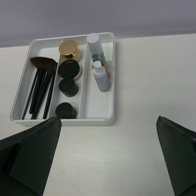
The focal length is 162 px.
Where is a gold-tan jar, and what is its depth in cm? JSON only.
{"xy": [68, 48], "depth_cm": 46.2}
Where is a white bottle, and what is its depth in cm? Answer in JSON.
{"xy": [93, 43], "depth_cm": 36.2}
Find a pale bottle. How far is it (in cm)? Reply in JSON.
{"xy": [101, 76], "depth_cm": 37.0}
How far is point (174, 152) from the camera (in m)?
0.108
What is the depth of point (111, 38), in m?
0.485
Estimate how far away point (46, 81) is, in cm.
46.8
